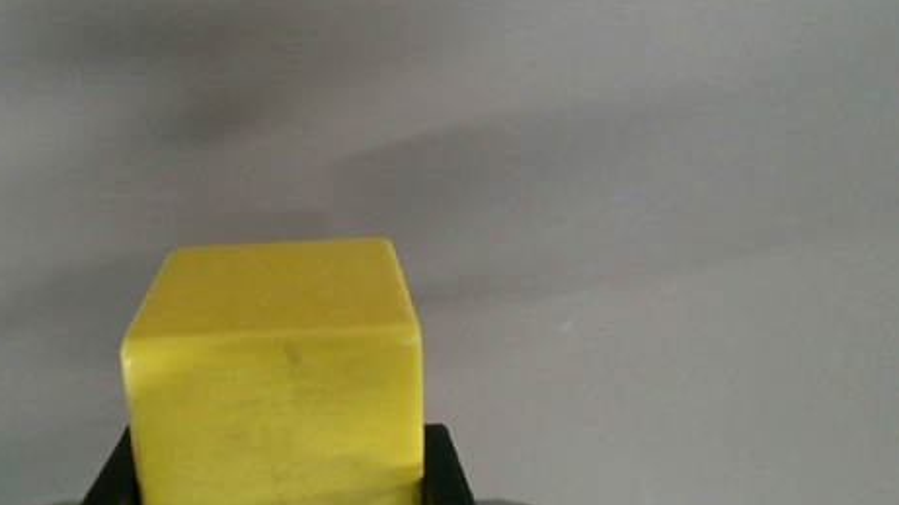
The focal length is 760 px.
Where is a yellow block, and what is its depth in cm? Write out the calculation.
Location: (270, 355)
Edge pixels: (134, 420), (422, 405)
Span in the image = sqrt((422 - 134)^2 + (420 - 405)^2) = 288 px
Physical span ≈ 4.8 cm
Distance = focal length * physical span / span in the image = 760 * 4.8 / 288 = 12.7 cm
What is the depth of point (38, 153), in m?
0.208
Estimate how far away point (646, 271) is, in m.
0.228
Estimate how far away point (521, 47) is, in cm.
20.3
